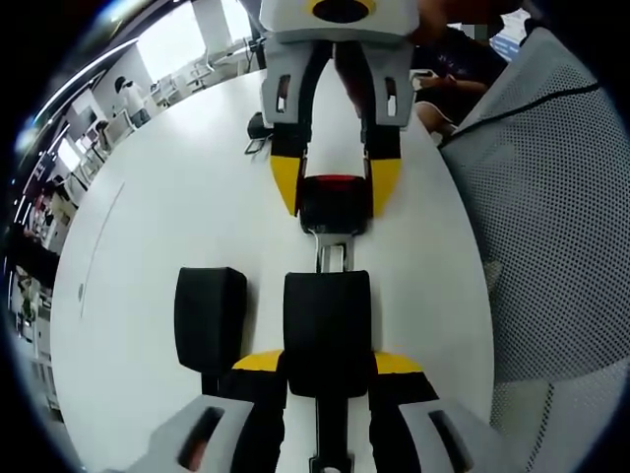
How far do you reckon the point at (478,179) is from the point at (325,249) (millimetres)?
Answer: 165 millimetres.
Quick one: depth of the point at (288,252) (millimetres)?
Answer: 159 millimetres.
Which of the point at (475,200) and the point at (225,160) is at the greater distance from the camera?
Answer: The point at (225,160).
